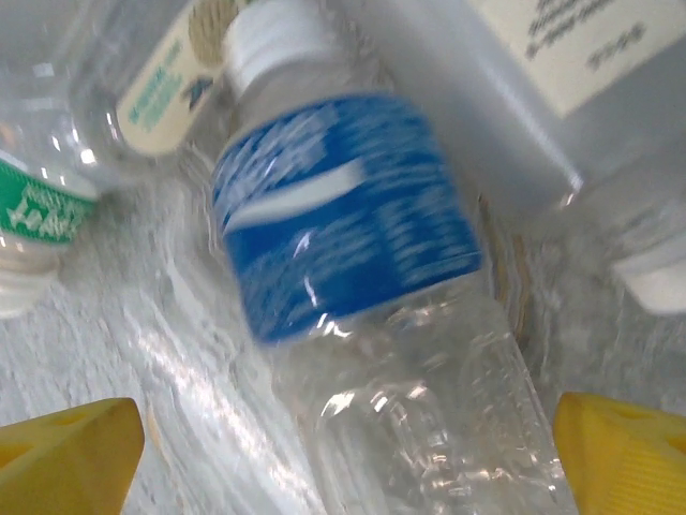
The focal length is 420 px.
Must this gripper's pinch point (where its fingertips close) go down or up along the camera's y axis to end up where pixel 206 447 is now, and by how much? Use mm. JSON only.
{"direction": "down", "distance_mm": 33}

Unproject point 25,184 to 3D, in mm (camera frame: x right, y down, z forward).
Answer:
(-95, -22, 123)

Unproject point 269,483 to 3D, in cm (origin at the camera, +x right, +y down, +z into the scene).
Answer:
(-2.6, 7.9, 14.6)

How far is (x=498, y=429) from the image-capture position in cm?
12.8

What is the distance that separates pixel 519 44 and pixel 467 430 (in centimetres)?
10.5

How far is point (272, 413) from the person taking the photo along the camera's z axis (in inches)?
5.83

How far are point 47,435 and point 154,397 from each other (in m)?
0.088

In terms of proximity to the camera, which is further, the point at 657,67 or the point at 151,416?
the point at 151,416

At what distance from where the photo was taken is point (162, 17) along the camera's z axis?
118 mm

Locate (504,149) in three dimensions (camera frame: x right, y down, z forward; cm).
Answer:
(3.7, -2.5, 9.6)

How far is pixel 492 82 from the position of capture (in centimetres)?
9.2

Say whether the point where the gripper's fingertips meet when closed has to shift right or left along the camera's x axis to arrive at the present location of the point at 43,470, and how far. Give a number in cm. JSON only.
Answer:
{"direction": "left", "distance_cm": 4.9}

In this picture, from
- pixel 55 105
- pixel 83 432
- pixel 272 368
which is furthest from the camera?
pixel 272 368

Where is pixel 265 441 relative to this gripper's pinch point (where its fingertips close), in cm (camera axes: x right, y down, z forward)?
(-2.9, 2.9, 5.4)

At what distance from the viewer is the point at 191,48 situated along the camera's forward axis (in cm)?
12.5

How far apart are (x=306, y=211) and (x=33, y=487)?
0.064m

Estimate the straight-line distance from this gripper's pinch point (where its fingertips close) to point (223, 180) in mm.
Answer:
61

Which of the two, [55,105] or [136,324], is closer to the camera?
[55,105]

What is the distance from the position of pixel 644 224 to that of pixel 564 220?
18mm

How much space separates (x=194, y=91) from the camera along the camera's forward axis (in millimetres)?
137

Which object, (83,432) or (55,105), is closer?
(83,432)

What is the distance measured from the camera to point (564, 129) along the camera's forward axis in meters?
0.087

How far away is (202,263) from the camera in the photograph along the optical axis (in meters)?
0.157

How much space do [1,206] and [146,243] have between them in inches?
1.87

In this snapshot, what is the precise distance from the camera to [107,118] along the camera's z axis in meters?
0.118

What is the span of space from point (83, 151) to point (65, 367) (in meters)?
0.090

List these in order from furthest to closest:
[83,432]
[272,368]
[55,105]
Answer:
[272,368]
[55,105]
[83,432]
